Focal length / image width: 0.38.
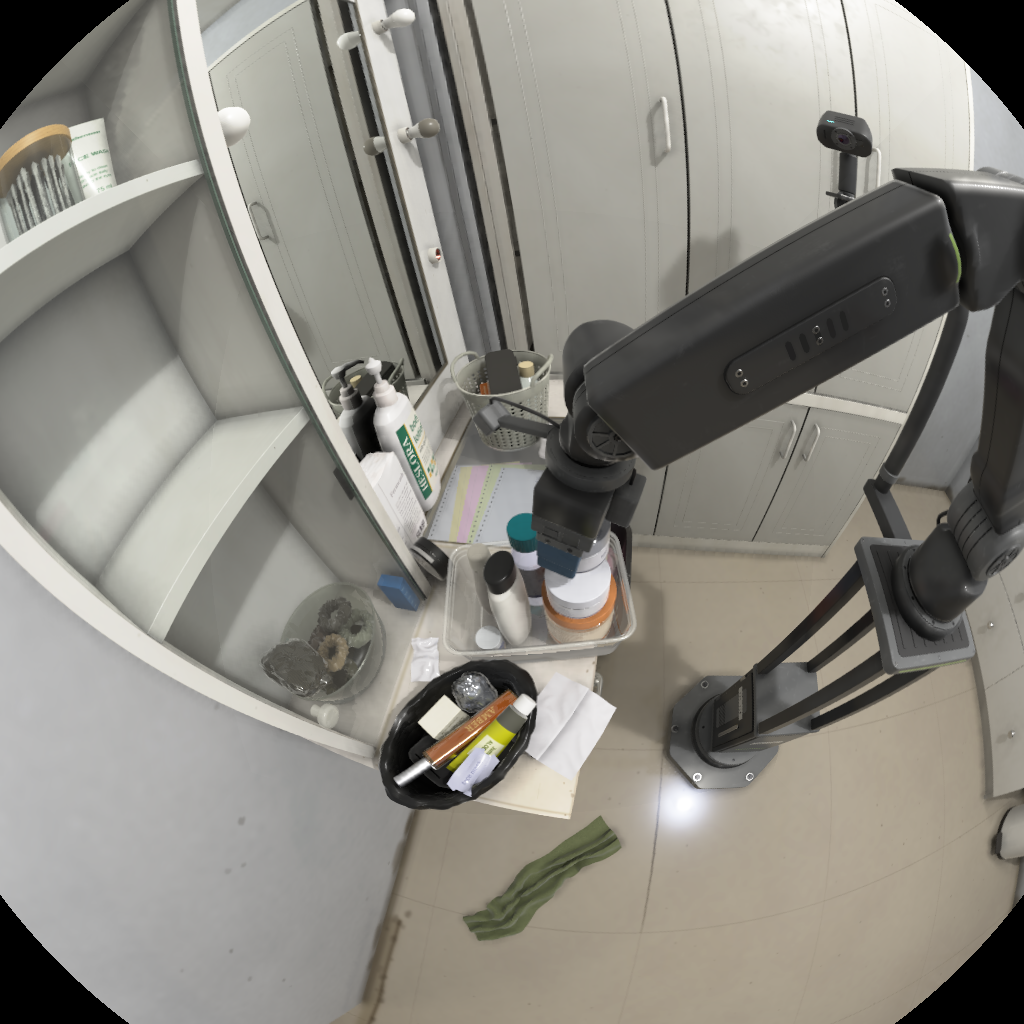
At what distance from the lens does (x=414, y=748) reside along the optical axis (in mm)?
405

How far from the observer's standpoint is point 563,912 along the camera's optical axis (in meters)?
0.670

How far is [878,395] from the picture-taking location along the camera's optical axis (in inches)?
28.23

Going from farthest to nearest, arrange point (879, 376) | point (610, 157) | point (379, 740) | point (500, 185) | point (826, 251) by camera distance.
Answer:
point (879, 376)
point (500, 185)
point (610, 157)
point (379, 740)
point (826, 251)

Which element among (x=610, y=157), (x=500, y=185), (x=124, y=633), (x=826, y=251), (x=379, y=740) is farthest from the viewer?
(x=500, y=185)

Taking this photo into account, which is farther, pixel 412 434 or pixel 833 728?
pixel 833 728

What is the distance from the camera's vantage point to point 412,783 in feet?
1.250

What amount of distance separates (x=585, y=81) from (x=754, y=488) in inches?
48.92

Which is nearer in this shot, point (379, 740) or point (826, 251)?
point (826, 251)

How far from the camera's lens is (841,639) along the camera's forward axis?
53.1 cm

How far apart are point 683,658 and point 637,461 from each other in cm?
68.3

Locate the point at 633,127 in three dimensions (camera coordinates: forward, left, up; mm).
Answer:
(468, -243, 770)

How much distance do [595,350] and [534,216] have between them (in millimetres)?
739

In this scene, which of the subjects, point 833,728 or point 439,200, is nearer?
point 439,200

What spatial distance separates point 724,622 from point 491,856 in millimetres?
1107

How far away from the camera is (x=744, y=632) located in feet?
3.817

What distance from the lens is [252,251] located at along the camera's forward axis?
0.710ft

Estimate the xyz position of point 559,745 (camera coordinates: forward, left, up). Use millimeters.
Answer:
(428, -61, -298)

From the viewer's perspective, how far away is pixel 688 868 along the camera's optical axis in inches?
27.30

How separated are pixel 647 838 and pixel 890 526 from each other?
1034 mm

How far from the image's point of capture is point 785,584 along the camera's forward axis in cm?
124.1

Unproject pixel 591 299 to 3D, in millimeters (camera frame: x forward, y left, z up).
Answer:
(808, -189, 505)

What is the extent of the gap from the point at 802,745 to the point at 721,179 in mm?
1584
